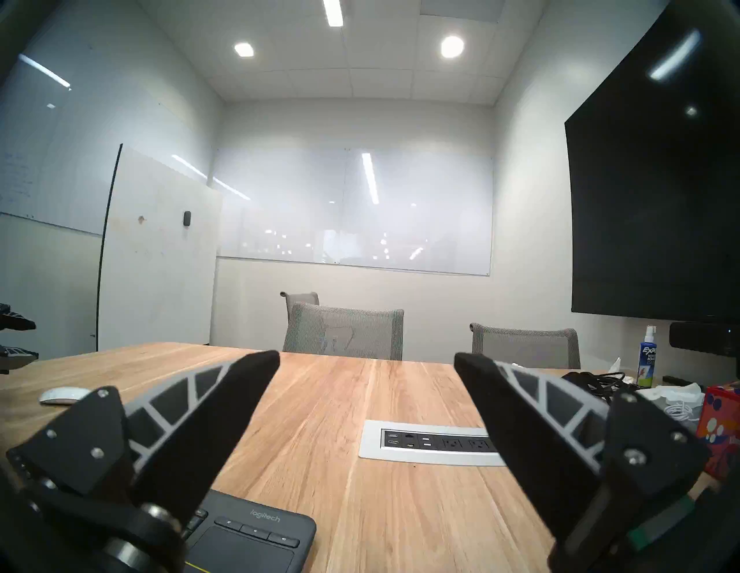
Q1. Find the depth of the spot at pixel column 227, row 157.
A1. 9.8 feet

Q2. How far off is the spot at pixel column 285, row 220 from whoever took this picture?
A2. 9.5 feet

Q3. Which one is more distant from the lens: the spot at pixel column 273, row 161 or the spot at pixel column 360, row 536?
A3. the spot at pixel column 273, row 161

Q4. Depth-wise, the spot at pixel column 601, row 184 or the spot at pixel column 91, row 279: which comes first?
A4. the spot at pixel column 601, row 184

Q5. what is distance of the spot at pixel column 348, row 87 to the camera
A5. 8.9 feet

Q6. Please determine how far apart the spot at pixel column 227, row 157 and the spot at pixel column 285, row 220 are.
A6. 3.4 feet

